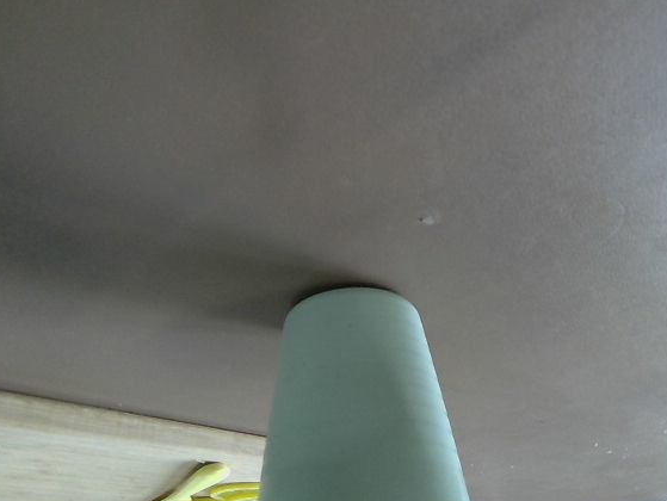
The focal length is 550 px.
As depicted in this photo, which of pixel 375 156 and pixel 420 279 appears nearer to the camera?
pixel 375 156

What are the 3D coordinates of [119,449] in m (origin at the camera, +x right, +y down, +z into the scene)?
(-0.127, 0.118, 0.335)

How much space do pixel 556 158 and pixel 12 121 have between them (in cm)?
14.8

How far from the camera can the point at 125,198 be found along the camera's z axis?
16.8 centimetres

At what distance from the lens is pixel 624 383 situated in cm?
33.3

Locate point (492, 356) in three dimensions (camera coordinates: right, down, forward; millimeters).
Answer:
(83, 55, 286)

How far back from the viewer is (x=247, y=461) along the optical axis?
14.96 inches

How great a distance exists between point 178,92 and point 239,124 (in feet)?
0.056

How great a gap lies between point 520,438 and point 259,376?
24.5 centimetres

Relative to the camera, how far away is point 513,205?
0.585ft

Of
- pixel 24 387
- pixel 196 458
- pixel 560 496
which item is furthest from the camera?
pixel 560 496

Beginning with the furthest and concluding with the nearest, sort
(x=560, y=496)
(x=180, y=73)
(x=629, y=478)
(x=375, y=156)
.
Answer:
(x=560, y=496) → (x=629, y=478) → (x=375, y=156) → (x=180, y=73)

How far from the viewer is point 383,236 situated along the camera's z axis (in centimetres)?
19.1

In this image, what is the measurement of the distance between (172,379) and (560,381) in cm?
22.1

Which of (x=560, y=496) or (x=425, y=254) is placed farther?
(x=560, y=496)

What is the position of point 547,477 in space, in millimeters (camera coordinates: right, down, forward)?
(224, 239, 575)

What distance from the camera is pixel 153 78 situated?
5.17 inches

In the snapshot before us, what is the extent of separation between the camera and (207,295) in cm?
22.0

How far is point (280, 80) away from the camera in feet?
0.437

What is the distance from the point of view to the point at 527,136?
0.152 meters

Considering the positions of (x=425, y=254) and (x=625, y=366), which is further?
(x=625, y=366)

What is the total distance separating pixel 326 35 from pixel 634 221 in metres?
0.131

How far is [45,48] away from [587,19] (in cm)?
12.1
